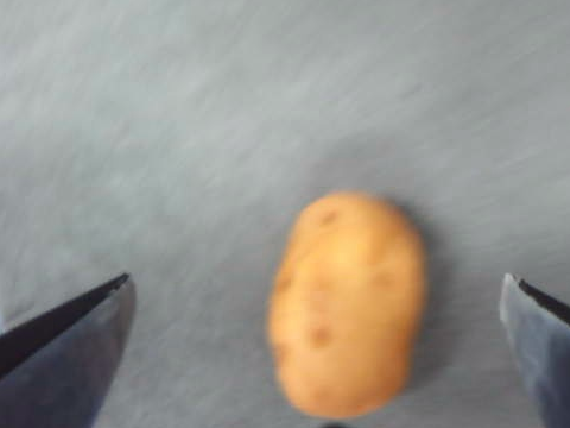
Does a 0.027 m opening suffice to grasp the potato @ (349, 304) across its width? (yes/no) no
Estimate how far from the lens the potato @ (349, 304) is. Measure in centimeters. 20 cm
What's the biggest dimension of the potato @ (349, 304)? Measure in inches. 4 in
